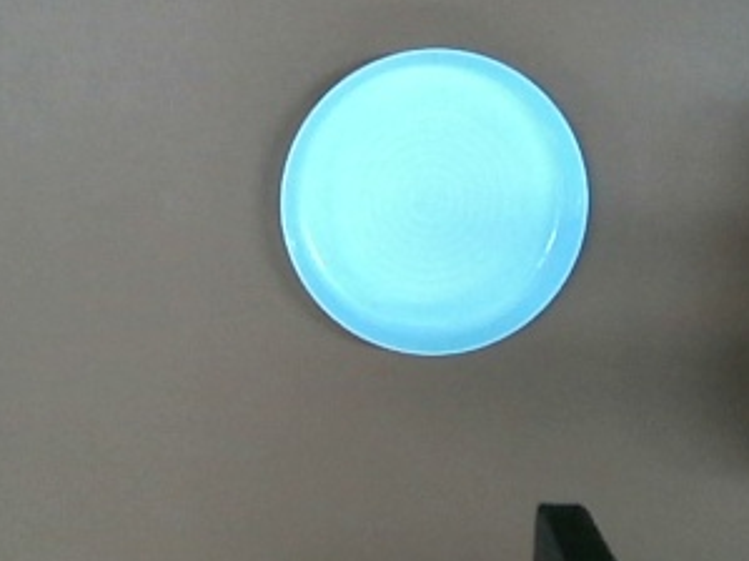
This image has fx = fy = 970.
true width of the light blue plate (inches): 7.3
